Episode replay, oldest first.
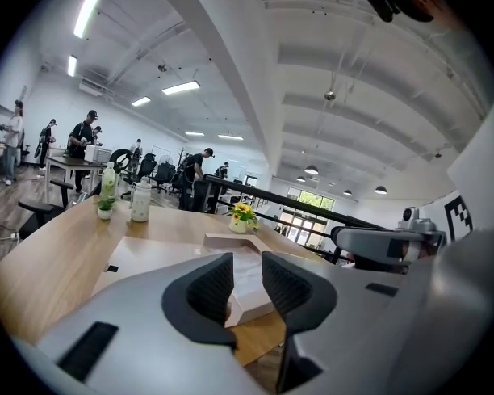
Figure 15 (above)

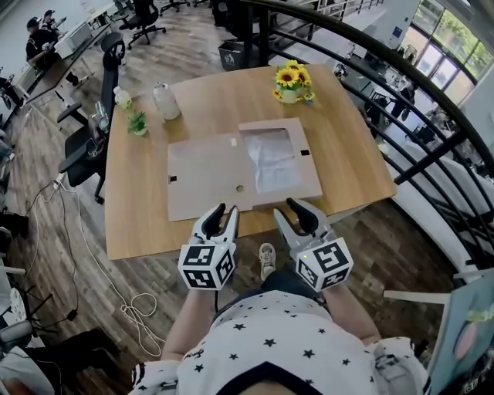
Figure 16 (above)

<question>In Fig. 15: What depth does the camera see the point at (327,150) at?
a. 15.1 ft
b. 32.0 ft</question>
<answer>a</answer>
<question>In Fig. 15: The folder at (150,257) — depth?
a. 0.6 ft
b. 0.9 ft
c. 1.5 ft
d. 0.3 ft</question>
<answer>b</answer>
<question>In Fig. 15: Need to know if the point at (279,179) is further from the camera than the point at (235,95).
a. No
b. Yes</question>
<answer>b</answer>
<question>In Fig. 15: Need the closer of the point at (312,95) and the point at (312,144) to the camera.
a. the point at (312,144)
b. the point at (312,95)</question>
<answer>b</answer>
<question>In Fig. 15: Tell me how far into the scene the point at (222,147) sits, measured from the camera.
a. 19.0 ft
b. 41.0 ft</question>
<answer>a</answer>
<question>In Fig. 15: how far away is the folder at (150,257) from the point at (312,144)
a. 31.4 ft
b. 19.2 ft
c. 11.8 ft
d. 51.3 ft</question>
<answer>b</answer>
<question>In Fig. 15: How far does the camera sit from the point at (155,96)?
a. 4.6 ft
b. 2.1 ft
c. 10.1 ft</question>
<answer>c</answer>
